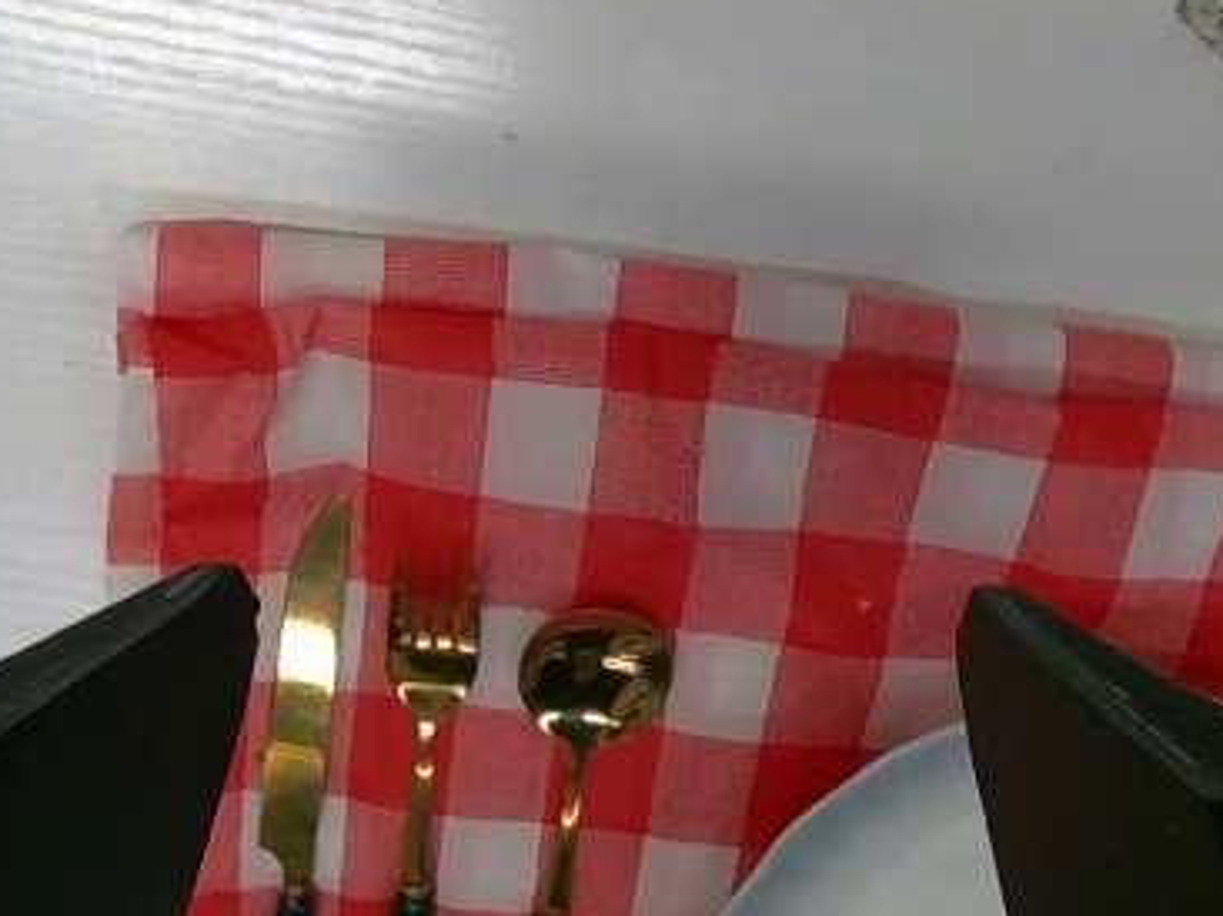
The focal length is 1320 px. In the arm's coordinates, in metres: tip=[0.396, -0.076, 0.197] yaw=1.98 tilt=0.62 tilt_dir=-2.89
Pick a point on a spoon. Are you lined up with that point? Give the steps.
Spoon: pixel (596, 666)
Spot straight below the gripper: (549, 330)
Offset right in the image ≈ 0.011 m
Offset up in the image ≈ -0.085 m
Image right, in the arm's axes = (cos(yaw), sin(yaw)) = (cos(1.98), sin(1.98)) = (-0.398, 0.917)
Image up, in the arm's axes = (-sin(yaw), cos(yaw)) = (-0.917, -0.398)
Move = offset right × image right + offset up × image up = 0.011 × (-0.398, 0.917) + (-0.085) × (-0.917, -0.398) = (0.074, 0.044) m
Target = tip + move = (0.396, -0.076) + (0.074, 0.044) = (0.470, -0.032) m
Distance to move = √(0.074² + 0.044²) = 0.086 m
Lined up (within 0.02 m)? 0.086 ≥ 0.02, so no
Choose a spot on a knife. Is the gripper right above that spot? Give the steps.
Knife: pixel (305, 666)
Spot straight below the gripper: (549, 330)
Offset right in the image ≈ -0.064 m
Offset up in the image ≈ -0.090 m
Image right, in the arm's axes = (cos(yaw), sin(yaw)) = (cos(1.98), sin(1.98)) = (-0.398, 0.917)
Image up, in the arm's axes = (-sin(yaw), cos(yaw)) = (-0.917, -0.398)
Move = offset right × image right + offset up × image up = -0.064 × (-0.398, 0.917) + (-0.090) × (-0.917, -0.398) = (0.108, -0.023) m
Target = tip + move = (0.396, -0.076) + (0.108, -0.023) = (0.504, -0.099) m
Distance to move = √(0.108² + (-0.023)²) = 0.110 m
Lined up (within 0.02 m)? 0.110 ≥ 0.02, so no
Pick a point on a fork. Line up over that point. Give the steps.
Fork: pixel (432, 660)
Spot straight below the gripper: (549, 330)
Offset right in the image ≈ -0.030 m
Offset up in the image ≈ -0.087 m
Image right, in the arm's axes = (cos(yaw), sin(yaw)) = (cos(1.98), sin(1.98)) = (-0.398, 0.917)
Image up, in the arm's axes = (-sin(yaw), cos(yaw)) = (-0.917, -0.398)
Move = offset right × image right + offset up × image up = -0.030 × (-0.398, 0.917) + (-0.087) × (-0.917, -0.398) = (0.092, 0.007) m
Target = tip + move = (0.396, -0.076) + (0.092, 0.007) = (0.488, -0.069) m
Distance to move = √(0.092² + 0.007²) = 0.092 m
Lined up already (within 0.02 m)? 0.092 ≥ 0.02, so no
